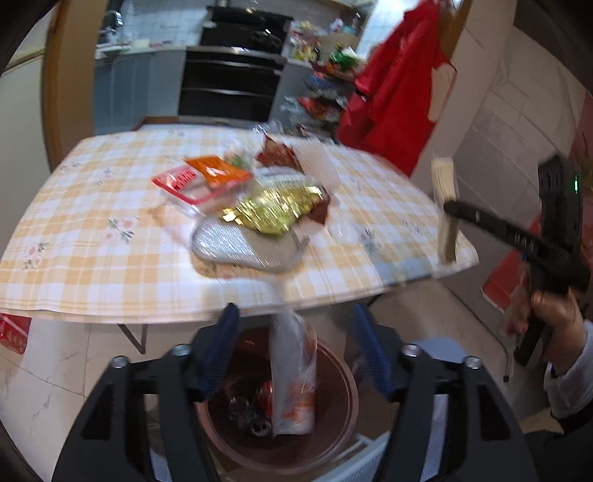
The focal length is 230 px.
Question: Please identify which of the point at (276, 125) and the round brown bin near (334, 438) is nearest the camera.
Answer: the round brown bin near (334, 438)

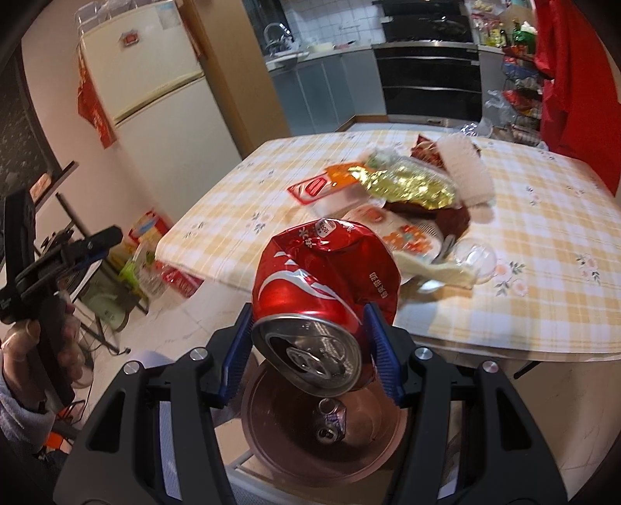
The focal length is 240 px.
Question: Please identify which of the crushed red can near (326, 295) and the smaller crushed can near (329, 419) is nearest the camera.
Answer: the crushed red can

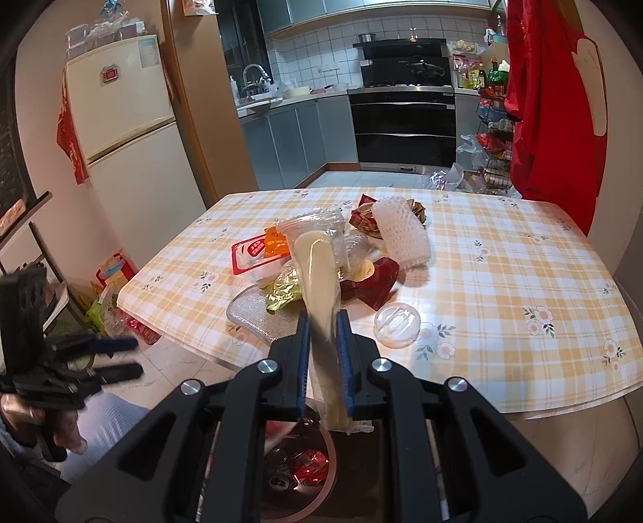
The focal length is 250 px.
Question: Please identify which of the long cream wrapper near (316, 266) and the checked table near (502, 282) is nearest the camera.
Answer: the long cream wrapper

